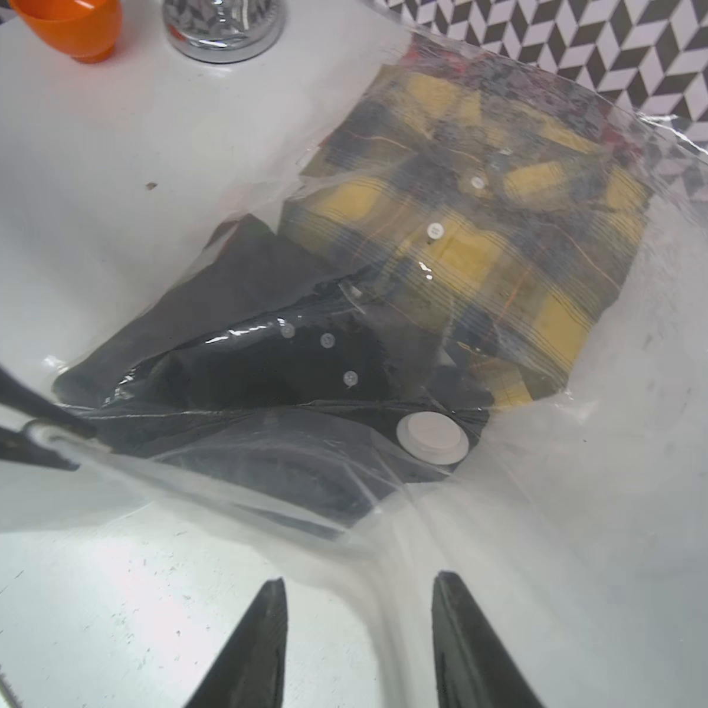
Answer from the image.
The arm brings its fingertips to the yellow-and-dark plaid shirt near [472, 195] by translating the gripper 13.0 cm to the right, 5.3 cm up and 30.0 cm forward.
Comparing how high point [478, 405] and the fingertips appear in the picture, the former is higher.
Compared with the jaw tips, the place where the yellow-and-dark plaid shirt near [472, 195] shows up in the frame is higher.
